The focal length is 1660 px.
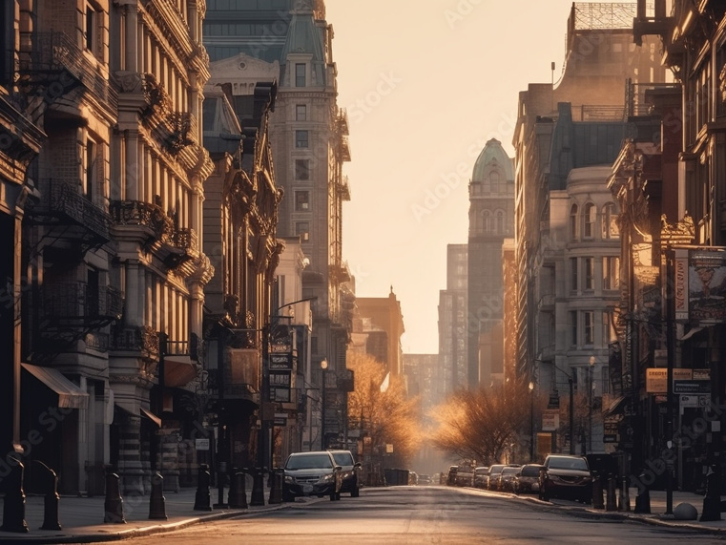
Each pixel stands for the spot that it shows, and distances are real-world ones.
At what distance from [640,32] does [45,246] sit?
132ft

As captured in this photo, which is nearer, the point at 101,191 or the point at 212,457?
the point at 101,191

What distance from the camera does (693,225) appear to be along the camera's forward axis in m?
70.6

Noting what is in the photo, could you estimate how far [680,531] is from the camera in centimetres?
3176

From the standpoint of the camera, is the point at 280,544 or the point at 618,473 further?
the point at 618,473

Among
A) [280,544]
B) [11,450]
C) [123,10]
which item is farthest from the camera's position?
[123,10]

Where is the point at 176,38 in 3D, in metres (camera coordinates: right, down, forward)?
(-7.41, -9.32, 66.50)

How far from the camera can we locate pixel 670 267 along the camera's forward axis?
2086 inches

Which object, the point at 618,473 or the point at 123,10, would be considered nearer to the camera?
the point at 618,473

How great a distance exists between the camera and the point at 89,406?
53462 mm

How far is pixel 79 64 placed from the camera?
165 feet

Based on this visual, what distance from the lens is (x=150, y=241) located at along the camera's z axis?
195ft

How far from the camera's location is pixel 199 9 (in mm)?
72680

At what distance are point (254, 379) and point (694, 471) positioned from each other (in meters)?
22.5

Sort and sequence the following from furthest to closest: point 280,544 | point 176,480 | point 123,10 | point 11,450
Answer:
1. point 176,480
2. point 123,10
3. point 11,450
4. point 280,544

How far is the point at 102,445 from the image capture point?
177ft

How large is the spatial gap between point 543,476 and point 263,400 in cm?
1084

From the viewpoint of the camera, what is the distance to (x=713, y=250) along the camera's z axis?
190 feet

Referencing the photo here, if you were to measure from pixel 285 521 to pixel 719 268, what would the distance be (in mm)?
26982

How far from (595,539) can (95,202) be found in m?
29.6

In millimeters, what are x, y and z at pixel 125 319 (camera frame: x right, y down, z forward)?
(-8309, 1636, 58422)

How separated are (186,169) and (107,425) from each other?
18.1 m

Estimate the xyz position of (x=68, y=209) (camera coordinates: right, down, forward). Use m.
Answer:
(-8.43, -1.80, 47.80)
